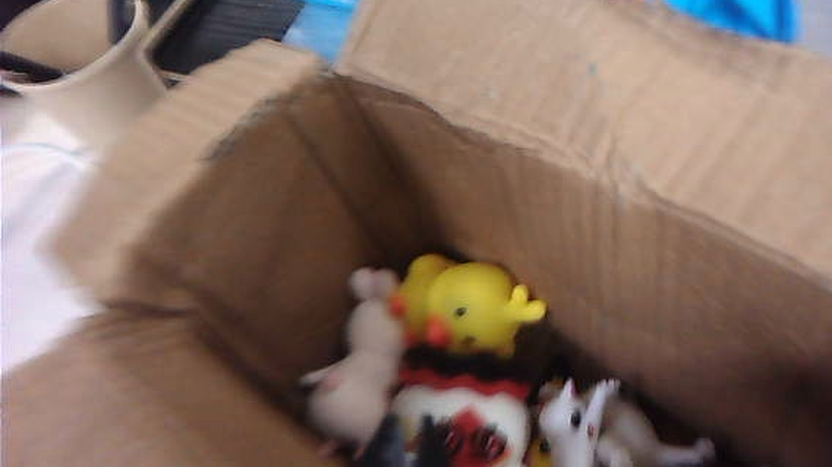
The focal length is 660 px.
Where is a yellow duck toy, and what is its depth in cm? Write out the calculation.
Position in the image: (476, 308)
Opposite edges: (427, 305), (544, 312)
Size in pixels = sqrt((544 - 427)**2 + (312 - 305)**2) = 117 px
Physical size ~ 4.6 cm
Distance from the camera = focal length * physical size / size in pixels = 660 * 4.6 / 117 = 25.9 cm
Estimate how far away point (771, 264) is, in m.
0.145
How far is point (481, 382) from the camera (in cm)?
23.6
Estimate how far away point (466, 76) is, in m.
0.195
